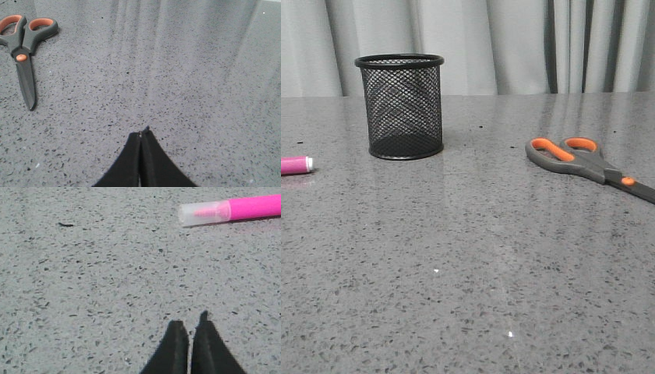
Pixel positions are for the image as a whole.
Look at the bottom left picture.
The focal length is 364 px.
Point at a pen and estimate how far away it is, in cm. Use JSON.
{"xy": [261, 207], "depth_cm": 26.1}
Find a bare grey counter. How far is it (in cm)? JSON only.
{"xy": [88, 266], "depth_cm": 20.9}
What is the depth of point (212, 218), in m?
0.254
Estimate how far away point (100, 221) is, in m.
0.249
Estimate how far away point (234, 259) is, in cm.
22.6
